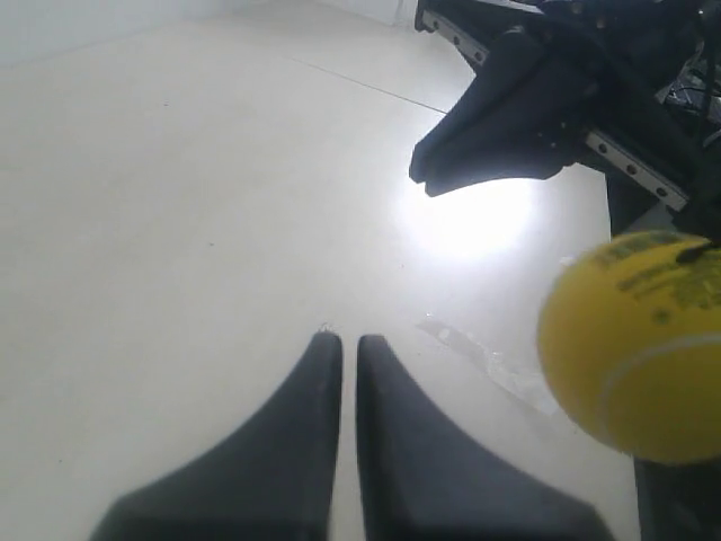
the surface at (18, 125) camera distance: 21.4 inches
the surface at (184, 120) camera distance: 24.7 inches
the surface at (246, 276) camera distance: 17.0 inches
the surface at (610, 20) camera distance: 9.1 inches
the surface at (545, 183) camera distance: 27.5 inches
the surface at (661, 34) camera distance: 9.0 inches
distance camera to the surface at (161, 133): 23.3 inches
